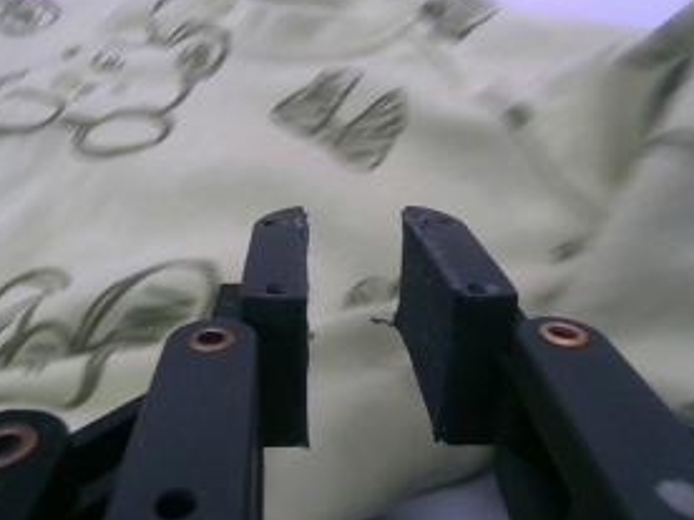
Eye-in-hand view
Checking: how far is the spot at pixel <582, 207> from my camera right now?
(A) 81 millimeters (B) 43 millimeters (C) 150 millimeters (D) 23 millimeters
(C)
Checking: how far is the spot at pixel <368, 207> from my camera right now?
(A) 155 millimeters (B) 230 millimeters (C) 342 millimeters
(A)
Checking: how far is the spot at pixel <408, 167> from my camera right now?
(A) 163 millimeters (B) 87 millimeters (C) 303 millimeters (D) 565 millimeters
(A)
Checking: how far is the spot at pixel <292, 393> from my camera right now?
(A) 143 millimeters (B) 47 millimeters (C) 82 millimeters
(C)
